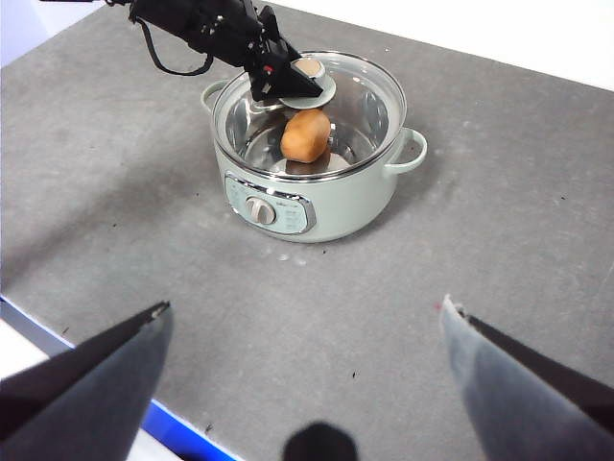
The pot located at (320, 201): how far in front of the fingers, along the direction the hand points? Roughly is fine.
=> 14 inches from the fingertips.
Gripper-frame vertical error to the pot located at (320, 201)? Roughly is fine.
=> Go 3 inches down.
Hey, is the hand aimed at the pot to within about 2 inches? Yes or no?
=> no
